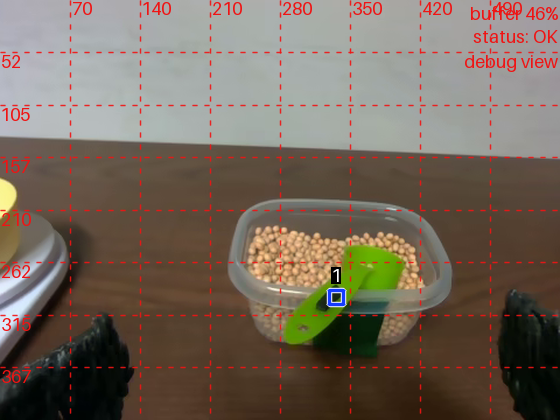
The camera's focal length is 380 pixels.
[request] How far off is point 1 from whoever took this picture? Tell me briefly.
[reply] Looks like 8.9 inches.
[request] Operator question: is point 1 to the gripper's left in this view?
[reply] Nope
